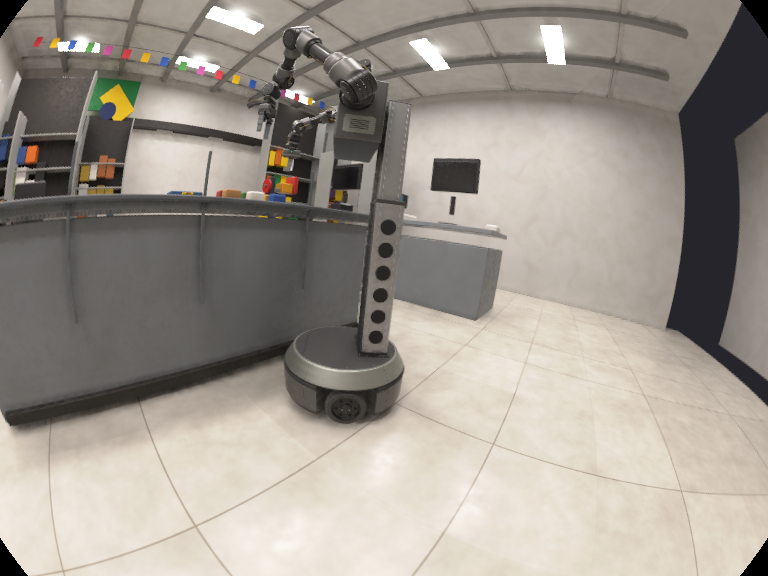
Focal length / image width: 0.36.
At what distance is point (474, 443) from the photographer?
97.7 cm

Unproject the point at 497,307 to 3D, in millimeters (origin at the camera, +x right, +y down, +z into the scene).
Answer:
(1480, 254, 3389)

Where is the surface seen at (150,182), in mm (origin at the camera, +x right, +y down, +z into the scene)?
(-4920, -2223, 4045)

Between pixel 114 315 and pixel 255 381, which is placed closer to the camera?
pixel 114 315

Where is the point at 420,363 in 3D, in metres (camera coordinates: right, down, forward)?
(0.230, 0.475, 1.684)

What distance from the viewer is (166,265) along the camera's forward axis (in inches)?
35.32

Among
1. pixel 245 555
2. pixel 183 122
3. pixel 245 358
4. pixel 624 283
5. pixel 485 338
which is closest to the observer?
pixel 245 555

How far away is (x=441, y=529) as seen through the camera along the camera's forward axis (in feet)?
1.893

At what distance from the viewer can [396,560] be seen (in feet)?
1.544

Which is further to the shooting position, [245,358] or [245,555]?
[245,358]

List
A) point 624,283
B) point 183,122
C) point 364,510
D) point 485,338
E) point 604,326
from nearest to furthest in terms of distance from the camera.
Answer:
point 364,510, point 485,338, point 604,326, point 624,283, point 183,122

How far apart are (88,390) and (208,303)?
0.736 metres

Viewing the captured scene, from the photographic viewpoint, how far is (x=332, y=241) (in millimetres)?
1686

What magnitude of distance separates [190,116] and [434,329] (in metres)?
6.655

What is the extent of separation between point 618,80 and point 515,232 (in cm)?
351.0

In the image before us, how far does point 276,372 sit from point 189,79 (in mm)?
6740

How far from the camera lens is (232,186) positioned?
18.851 feet

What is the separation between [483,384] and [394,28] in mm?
4689

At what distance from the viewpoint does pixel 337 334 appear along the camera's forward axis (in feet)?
4.426

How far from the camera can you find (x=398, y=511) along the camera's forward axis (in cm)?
64.4

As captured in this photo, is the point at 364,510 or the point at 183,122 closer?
the point at 364,510

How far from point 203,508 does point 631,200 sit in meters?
5.809

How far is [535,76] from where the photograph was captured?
332.0cm
